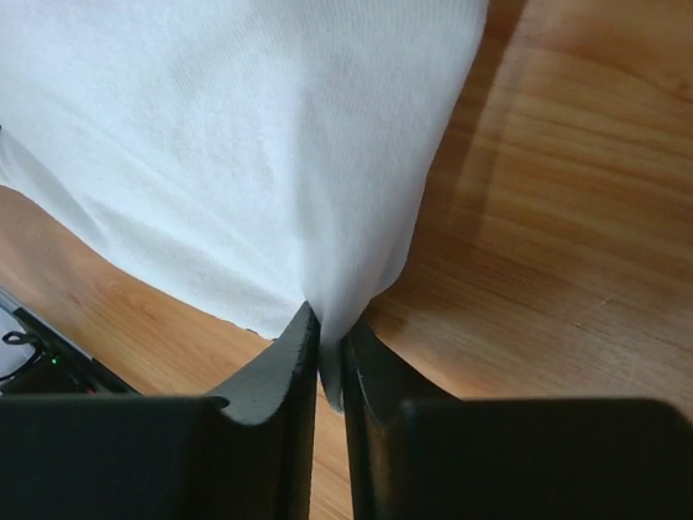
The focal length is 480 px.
Can you tell how far the spot at pixel (337,150) is from the camera in cm? Round it.
=> 10 cm
distance from camera to the spot at pixel (311,148) in cm? Round it.
=> 11 cm
Which of the spot at pixel (56,377) and the spot at pixel (489,229) is at the front, depth-wise?
=> The spot at pixel (489,229)
How far back from the lens is the spot at pixel (295,92) in cm? Round it.
=> 10 cm
Estimate how far the spot at pixel (311,148) lies from the spot at pixel (489,229) in the physical scene. Use cm. Round it.
=> 4 cm
How far is the spot at pixel (390,122) from me, looking through this camera in cm? Round it.
=> 9 cm
Using depth, how far is the spot at pixel (295,92) from the spot at pixel (56,377) in cm? Round it.
=> 49 cm
